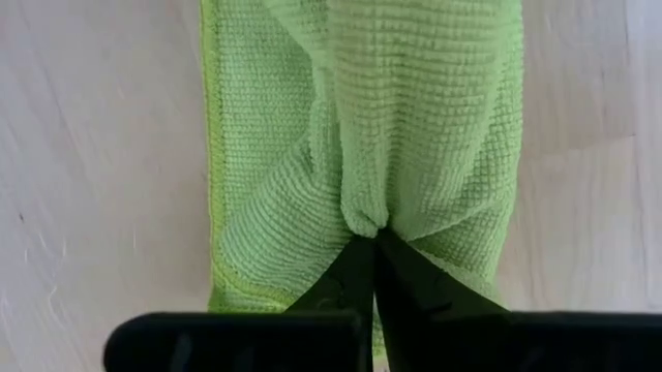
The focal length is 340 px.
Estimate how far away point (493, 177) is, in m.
0.10
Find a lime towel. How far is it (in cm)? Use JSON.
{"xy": [415, 134], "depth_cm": 9.9}
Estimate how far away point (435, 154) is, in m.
0.10
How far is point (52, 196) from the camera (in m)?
0.11
